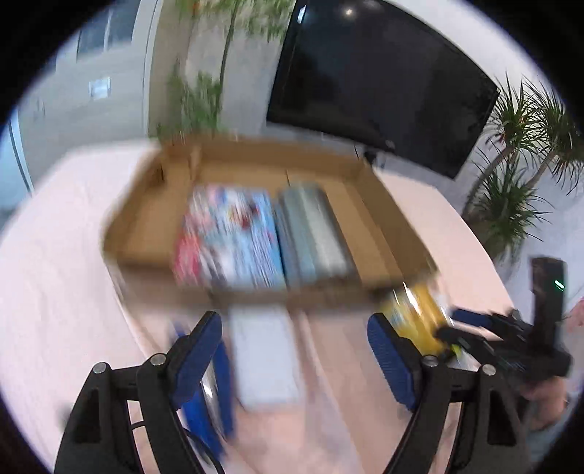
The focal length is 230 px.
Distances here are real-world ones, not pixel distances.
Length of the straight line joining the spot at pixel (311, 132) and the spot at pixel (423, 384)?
0.939 m.
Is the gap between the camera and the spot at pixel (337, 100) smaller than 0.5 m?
No.
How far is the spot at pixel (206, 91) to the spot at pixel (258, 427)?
1.174 m.
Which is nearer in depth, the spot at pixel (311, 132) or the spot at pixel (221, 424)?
The spot at pixel (221, 424).
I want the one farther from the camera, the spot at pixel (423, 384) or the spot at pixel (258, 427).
The spot at pixel (258, 427).
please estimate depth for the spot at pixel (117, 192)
0.331 m.
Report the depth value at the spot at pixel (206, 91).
0.809 m.
